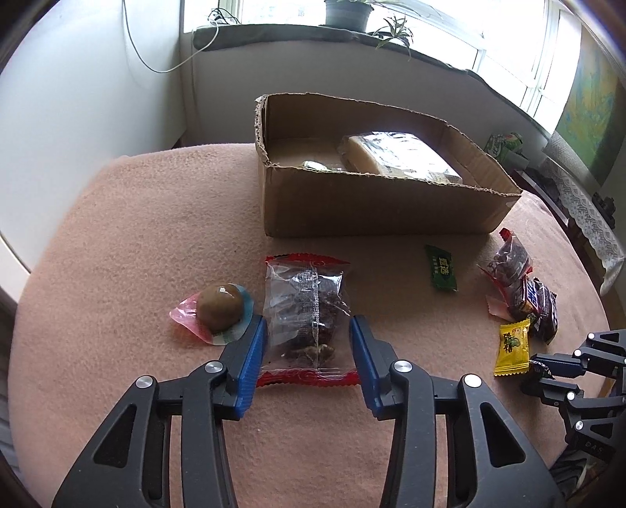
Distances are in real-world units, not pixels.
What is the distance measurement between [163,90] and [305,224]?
21.86 inches

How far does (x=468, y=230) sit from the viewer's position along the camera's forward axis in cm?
20.1

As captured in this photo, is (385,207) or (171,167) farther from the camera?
(171,167)

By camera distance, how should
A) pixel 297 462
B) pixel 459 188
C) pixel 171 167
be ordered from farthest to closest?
pixel 171 167 > pixel 459 188 > pixel 297 462

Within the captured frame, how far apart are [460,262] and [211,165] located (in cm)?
26.4

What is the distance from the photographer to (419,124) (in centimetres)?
26.4

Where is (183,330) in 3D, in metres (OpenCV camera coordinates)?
(-0.073, 0.041, 0.123)

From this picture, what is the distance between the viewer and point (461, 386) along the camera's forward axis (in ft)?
0.206

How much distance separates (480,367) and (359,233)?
13.8 centimetres

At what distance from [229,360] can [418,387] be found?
68mm

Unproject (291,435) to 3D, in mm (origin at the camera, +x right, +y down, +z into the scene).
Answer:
(-9, 86, 96)

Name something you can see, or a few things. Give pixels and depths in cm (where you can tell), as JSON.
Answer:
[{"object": "wrapped brown egg", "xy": [218, 311], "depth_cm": 12.3}, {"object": "cardboard box", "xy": [375, 211], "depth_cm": 15.8}, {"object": "large clear-wrapped cake", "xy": [398, 156]}]

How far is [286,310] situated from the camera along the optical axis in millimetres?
113

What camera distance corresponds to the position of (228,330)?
0.127 metres

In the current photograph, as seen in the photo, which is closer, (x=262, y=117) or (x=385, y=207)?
(x=385, y=207)

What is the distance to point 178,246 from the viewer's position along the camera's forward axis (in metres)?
0.160

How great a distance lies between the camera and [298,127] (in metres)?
0.253

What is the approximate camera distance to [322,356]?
107 millimetres
